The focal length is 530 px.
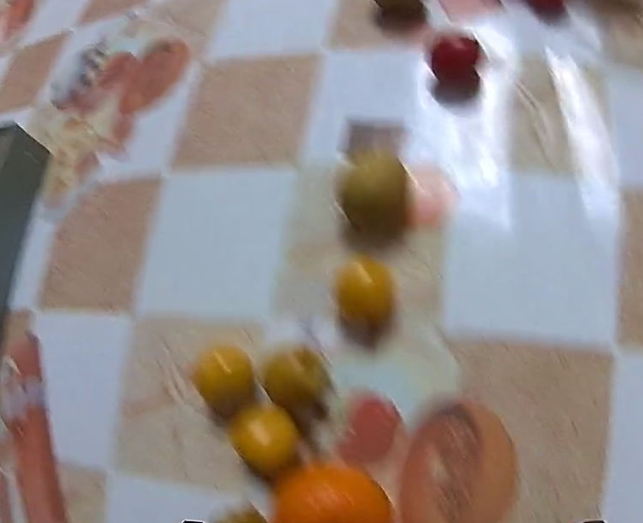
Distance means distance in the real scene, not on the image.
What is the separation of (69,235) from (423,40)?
7.57 inches

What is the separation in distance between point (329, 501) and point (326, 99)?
16.8cm

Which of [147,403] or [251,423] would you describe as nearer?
[251,423]

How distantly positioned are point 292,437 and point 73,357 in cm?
11.7

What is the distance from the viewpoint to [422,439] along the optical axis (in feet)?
0.553

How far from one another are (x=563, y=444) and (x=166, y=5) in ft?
1.049

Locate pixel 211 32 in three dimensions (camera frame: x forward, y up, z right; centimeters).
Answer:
(27.0, 12.9, -6.3)

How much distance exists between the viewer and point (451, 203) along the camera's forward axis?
0.197m

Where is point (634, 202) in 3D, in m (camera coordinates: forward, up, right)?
(0.179, 0.029, 0.119)

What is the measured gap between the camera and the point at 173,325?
0.687ft

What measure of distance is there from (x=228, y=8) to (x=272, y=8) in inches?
1.14

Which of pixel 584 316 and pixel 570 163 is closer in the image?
pixel 584 316

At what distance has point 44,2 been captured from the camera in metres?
0.354

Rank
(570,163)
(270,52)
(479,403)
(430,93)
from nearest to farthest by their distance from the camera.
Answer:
(479,403)
(570,163)
(430,93)
(270,52)

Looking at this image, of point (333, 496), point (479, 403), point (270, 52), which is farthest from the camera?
point (270, 52)

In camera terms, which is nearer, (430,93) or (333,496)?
(333,496)

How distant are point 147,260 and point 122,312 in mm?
25

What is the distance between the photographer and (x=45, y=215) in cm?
25.6

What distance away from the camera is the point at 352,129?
221 mm

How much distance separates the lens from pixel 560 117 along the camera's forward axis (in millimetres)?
200

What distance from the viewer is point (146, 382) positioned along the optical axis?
0.204 metres

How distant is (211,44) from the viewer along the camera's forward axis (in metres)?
0.266

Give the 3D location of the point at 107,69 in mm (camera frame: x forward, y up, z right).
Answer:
(286, 122, -130)
